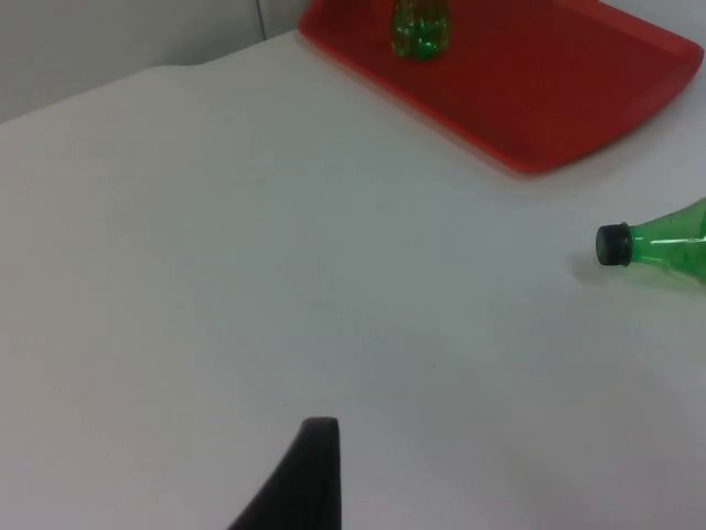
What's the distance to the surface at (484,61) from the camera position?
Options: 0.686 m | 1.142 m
0.686 m
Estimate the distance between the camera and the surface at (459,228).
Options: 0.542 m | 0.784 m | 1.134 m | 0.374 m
0.542 m
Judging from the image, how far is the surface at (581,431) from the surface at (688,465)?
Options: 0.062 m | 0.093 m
0.062 m
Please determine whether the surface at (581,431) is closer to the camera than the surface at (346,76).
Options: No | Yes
Yes
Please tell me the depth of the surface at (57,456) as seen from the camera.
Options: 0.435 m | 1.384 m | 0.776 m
0.435 m
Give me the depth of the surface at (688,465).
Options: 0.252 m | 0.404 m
0.404 m
